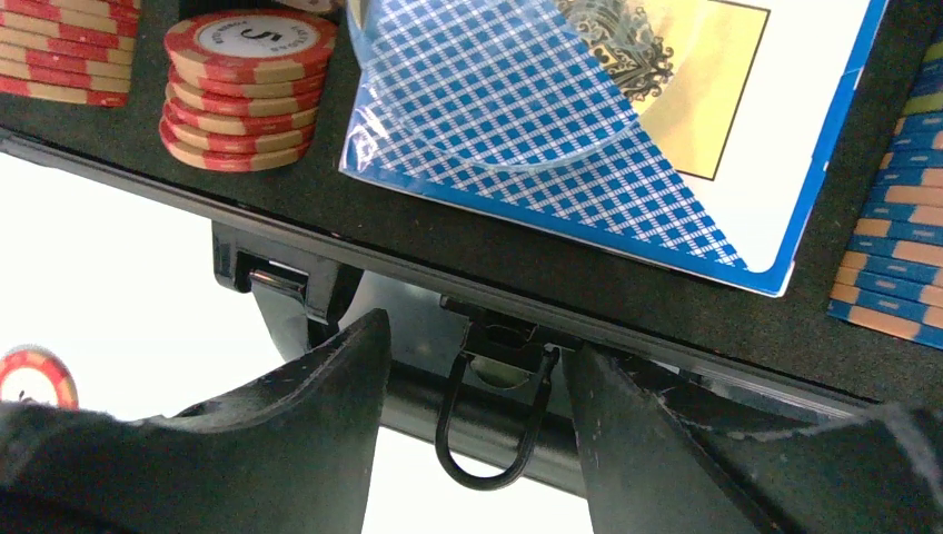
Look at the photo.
Centering the tool tip on the blue patterned pack calls for a sideways translation of 0.014 m to the right.
